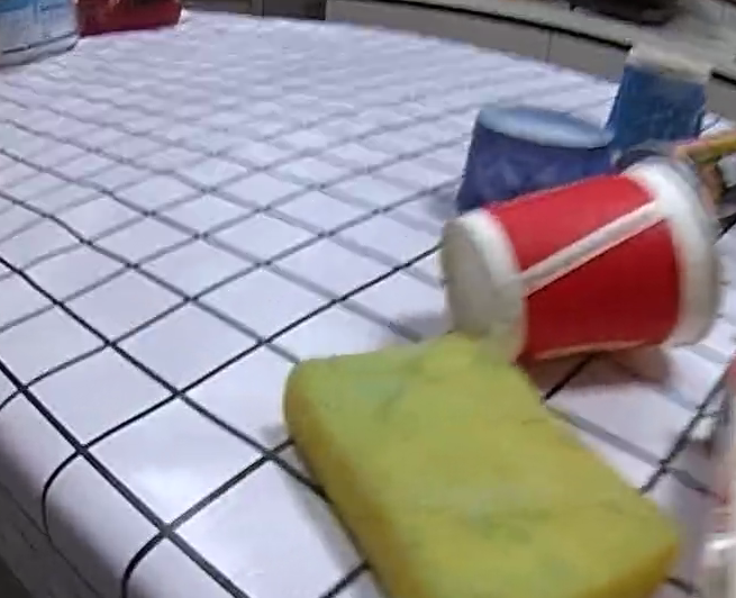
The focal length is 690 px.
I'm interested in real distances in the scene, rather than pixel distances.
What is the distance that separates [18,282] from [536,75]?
1.769ft

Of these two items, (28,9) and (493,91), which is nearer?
(493,91)

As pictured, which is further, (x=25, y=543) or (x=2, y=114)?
(x=2, y=114)

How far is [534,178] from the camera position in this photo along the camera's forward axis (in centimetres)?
31.0

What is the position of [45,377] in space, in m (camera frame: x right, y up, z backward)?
(-0.113, -0.021, -0.221)

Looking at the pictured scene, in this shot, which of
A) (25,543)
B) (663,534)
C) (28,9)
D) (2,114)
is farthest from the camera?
(28,9)

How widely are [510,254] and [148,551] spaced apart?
0.438ft

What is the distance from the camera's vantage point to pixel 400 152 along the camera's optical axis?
0.418m

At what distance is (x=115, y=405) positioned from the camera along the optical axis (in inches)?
8.20

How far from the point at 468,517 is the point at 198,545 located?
0.068 m

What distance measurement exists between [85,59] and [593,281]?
2.456ft

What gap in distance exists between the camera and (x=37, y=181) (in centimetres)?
39.3

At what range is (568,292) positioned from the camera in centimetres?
20.5

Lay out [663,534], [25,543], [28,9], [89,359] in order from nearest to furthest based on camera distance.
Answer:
[663,534] < [25,543] < [89,359] < [28,9]

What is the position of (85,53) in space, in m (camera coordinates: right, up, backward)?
(-0.360, 0.334, -0.796)

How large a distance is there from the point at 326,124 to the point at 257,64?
0.767 ft

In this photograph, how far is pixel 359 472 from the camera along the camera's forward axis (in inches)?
6.39

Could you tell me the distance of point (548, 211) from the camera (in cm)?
21.6

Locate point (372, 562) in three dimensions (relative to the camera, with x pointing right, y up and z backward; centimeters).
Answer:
(0.1, -6.2, -15.2)

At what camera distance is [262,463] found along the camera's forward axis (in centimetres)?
18.6

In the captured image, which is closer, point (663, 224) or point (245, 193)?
point (663, 224)

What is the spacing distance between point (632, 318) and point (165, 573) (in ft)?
0.520

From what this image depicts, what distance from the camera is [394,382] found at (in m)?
0.188
